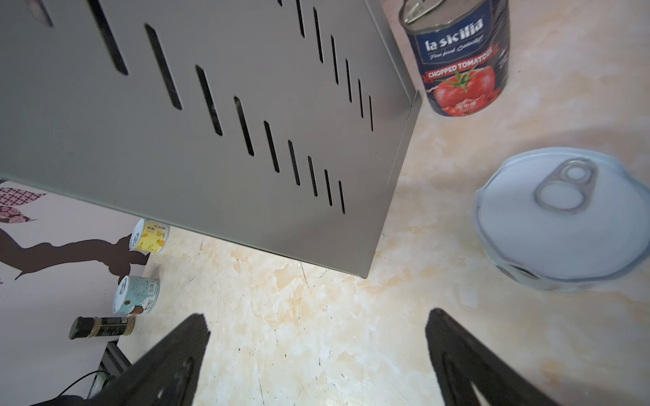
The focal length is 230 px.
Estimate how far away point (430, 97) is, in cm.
24.0
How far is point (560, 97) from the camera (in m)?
0.195
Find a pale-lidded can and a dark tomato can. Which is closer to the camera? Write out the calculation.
Pale-lidded can: at (563, 206), depth ≈ 12.8 cm
Dark tomato can: at (457, 31), depth ≈ 16.8 cm
Comparison: 12.8 < 16.8
Closer: pale-lidded can
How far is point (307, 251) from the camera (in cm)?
17.1
